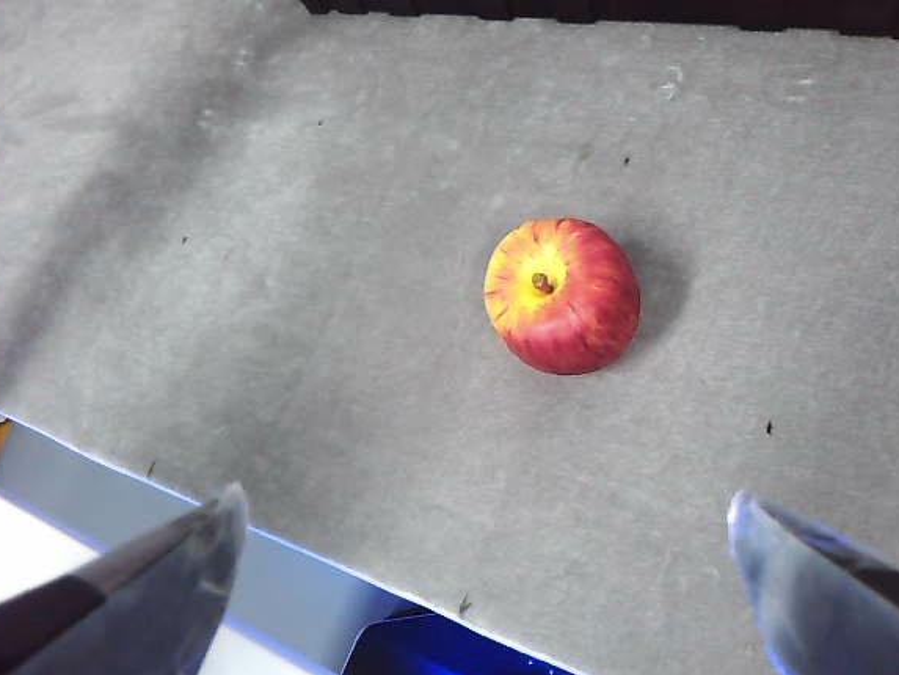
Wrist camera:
The breadth of the apple near (x=564, y=299) is about 6.9 cm.
